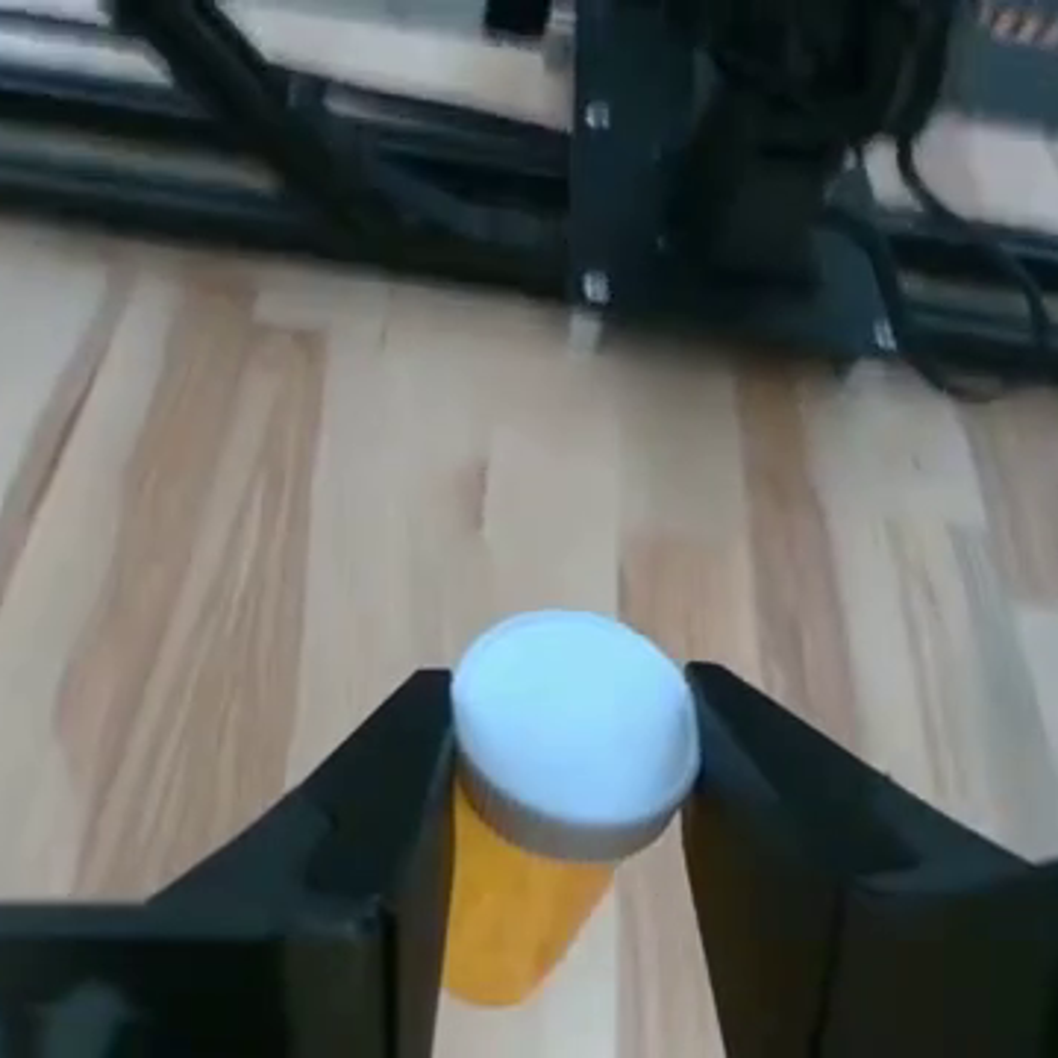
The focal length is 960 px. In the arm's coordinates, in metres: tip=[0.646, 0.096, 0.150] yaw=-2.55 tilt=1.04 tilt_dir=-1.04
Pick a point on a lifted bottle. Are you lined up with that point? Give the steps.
Lifted bottle: pixel (551, 794)
Spot straight below the gripper: (522, 696)
Offset right in the image ≈ -0.001 m
Offset up in the image ≈ -0.017 m
Image right, in the arm's axes = (cos(yaw), sin(yaw)) = (cos(-2.55), sin(-2.55)) = (-0.830, -0.558)
Image up, in the arm's axes = (-sin(yaw), cos(yaw)) = (0.558, -0.830)
Move = offset right × image right + offset up × image up = -0.001 × (-0.830, -0.558) + (-0.017) × (0.558, -0.830) = (-0.009, 0.015) m
New position = tip + move = (0.646, 0.096) + (-0.009, 0.015) = (0.637, 0.111) m
Length of the move = √((-0.009)² + 0.015²) = 0.017 m
Lined up (within 0.02 m)? 0.017 < 0.02, so yes
